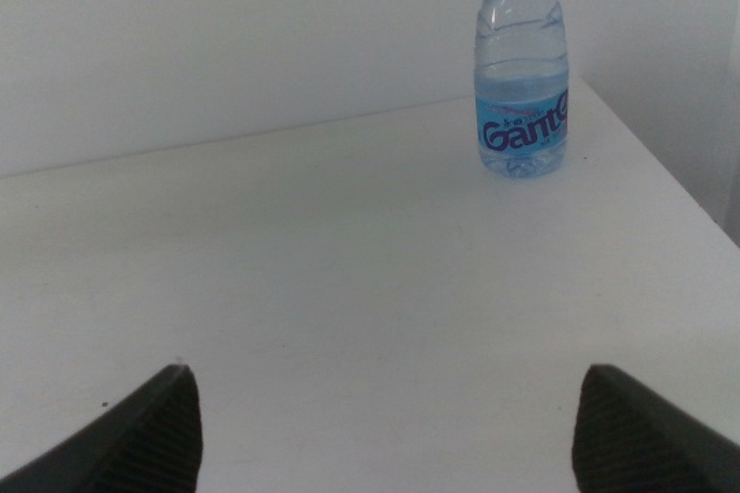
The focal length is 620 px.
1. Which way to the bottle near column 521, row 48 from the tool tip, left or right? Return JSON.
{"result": "right"}
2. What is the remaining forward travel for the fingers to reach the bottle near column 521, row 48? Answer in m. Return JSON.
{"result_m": 0.334}
